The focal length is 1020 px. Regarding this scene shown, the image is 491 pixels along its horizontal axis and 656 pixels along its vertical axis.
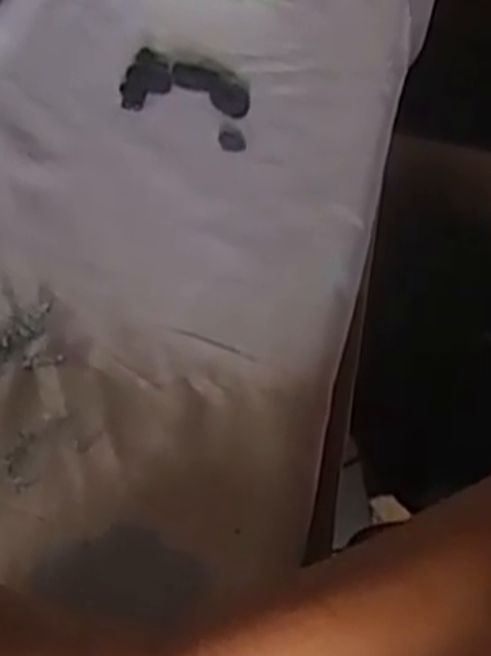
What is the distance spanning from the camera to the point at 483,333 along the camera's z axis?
0.760 metres

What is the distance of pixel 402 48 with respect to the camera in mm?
515

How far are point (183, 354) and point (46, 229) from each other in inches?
3.86

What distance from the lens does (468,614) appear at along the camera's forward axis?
1.033ft

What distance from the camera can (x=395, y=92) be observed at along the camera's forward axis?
509mm

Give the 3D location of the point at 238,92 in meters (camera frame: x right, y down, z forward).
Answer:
(-0.003, -0.119, 0.510)

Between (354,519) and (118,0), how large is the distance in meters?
0.414

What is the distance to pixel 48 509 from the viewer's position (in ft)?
1.322

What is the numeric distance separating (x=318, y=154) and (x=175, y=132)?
7.3 centimetres

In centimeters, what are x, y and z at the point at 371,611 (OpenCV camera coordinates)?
(3.9, 8.7, 31.7)

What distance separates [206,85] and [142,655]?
30.1 cm

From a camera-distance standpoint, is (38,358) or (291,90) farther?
(291,90)

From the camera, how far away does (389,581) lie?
32.1 centimetres

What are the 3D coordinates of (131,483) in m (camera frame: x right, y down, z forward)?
(-0.045, 0.061, 0.406)

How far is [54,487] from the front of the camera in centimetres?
40.9

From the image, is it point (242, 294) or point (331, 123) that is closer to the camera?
point (242, 294)

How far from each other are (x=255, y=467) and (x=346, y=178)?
0.512 ft

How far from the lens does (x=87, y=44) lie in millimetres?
542

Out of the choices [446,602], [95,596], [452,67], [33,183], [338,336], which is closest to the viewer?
[446,602]

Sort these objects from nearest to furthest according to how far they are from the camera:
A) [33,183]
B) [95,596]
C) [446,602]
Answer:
[446,602], [95,596], [33,183]

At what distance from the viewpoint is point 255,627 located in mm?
317

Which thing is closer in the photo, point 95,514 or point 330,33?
point 95,514

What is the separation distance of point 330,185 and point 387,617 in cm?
23.0
